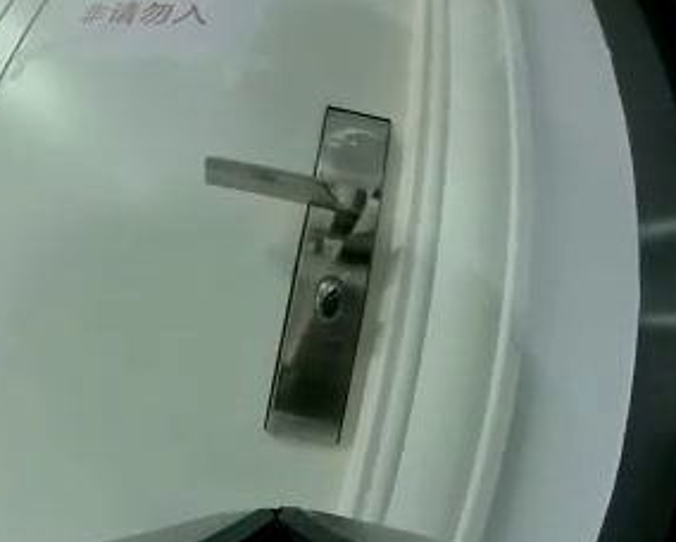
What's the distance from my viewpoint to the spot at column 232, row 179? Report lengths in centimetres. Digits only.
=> 27.1
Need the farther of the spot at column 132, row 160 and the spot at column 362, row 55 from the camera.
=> spot at column 362, row 55
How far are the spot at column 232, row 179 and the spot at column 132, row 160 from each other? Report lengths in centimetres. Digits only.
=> 14.2
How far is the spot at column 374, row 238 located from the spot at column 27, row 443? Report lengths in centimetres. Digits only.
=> 38.4
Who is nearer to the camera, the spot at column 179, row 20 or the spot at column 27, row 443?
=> spot at column 27, row 443
